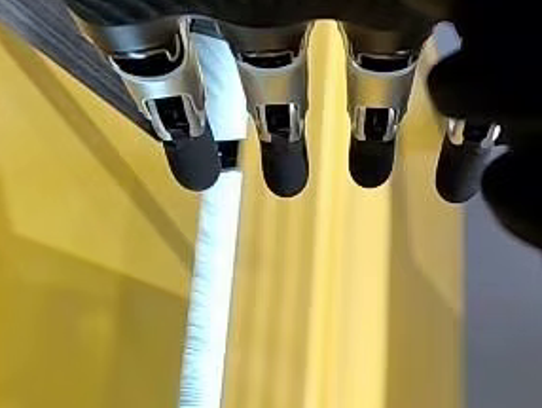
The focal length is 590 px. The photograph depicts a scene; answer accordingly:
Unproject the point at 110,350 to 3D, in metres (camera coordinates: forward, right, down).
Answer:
(0.566, -0.153, 0.140)

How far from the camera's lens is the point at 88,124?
584 mm

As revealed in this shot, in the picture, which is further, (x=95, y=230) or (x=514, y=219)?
(x=95, y=230)

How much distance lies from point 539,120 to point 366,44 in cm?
7.6

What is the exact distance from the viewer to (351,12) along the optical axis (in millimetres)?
93

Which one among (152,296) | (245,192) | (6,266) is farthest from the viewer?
(152,296)

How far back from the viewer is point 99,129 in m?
0.598

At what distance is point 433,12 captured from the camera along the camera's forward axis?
68 millimetres

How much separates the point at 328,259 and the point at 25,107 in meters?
0.395

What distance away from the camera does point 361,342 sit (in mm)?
222

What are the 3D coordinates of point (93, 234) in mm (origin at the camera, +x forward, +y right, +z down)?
(568, -163, 30)

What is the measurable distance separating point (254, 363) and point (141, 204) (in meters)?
0.470

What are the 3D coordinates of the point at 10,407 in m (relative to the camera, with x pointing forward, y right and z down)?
(0.454, -0.201, 0.157)

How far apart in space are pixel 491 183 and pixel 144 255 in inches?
23.37

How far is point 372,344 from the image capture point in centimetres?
24.0

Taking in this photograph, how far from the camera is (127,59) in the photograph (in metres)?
0.118

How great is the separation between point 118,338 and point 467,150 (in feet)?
1.626

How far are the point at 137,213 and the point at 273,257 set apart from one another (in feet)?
1.476

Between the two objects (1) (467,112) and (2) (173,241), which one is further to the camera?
(2) (173,241)

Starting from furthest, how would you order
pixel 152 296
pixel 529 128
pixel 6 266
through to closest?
pixel 152 296 → pixel 6 266 → pixel 529 128

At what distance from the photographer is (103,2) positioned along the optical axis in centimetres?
9.8

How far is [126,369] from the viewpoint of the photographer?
1.911ft

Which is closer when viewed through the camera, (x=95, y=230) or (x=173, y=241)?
(x=95, y=230)
